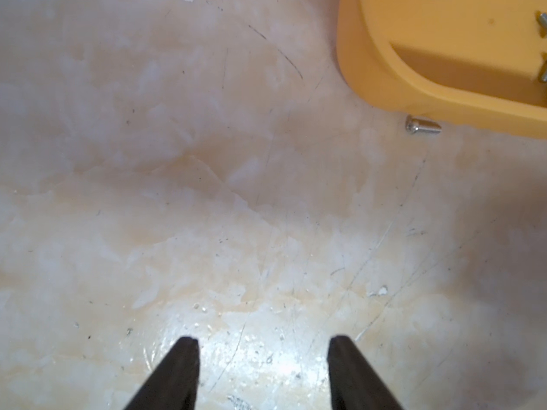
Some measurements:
Prompt: Which is the more distant of the spot at <393, 143> and the spot at <107, 138>? Reply in plain English.
Response: Between the spot at <393, 143> and the spot at <107, 138>, the one lying at greater depth is the spot at <393, 143>.

Prompt: how far apart the spot at <106, 164> and the spot at <186, 233>
Answer in cm. A rough figure will do. Reply in plain English.
Response: A straight line from the spot at <106, 164> to the spot at <186, 233> would be 6 cm long.

Prompt: From this vantage point, how far off is the spot at <321, 172>, in cm? A rough figure will do. Reply in plain English.
Response: In this image, the depth of the spot at <321, 172> is roughly 20 cm.

Prompt: What's the camera depth reading for the spot at <32, 409>, in cm? A rough figure will do. Reply in plain English.
Response: The scene depth at the spot at <32, 409> is 17 cm.

Prompt: Where along the depth axis is the spot at <106, 164>, counting from the camera, in cm? A rough figure will do. Reply in plain English.
Response: From where the picture was taken, the spot at <106, 164> is about 17 cm away.

Prompt: depth of the spot at <186, 233>
Answer in cm. A rough figure will do. Reply in plain English.
Response: The scene depth at the spot at <186, 233> is 18 cm.

Prompt: Depth of the spot at <362, 72> from the viewer, in cm? A rough figure will do. Reply in plain English.
Response: Seen from the camera, the spot at <362, 72> lies at a depth of 16 cm.

Prompt: What's the straight distance from the spot at <32, 409> over to the spot at <393, 143>, in cm? A rough figure will do. Reply in plain English.
Response: distance from the spot at <32, 409> to the spot at <393, 143> is roughly 28 cm

